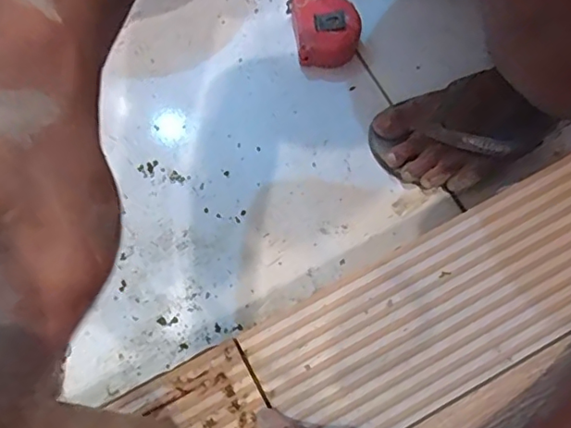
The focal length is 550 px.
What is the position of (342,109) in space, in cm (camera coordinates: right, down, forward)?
(6.4, -11.6, 61.6)

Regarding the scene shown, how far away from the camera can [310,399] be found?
34.0 centimetres

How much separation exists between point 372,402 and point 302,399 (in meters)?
0.044

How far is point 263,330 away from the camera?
0.352m

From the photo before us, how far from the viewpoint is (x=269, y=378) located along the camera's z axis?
1.127 ft

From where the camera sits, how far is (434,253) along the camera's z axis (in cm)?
36.7

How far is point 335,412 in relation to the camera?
13.30 inches

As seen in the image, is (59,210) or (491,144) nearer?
(59,210)

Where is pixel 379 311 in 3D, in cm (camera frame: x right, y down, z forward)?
(6.2, 6.4, 35.6)

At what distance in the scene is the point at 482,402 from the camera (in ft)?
1.117

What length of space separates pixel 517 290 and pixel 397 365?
0.095 metres

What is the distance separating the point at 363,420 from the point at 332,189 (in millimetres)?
295

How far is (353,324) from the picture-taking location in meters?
0.354

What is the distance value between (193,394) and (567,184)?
0.290 m

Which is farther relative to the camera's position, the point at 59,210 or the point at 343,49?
the point at 343,49

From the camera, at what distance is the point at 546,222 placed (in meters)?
0.376

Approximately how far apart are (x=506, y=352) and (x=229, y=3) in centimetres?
49.7

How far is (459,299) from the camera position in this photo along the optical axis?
1.177 ft

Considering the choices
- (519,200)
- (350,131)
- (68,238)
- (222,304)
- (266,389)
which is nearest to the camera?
(68,238)

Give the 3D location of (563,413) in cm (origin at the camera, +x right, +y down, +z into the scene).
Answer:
(15.0, 10.8, 29.5)

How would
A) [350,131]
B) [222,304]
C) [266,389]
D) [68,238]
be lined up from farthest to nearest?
1. [350,131]
2. [222,304]
3. [266,389]
4. [68,238]

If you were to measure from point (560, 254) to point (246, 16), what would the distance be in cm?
44.5
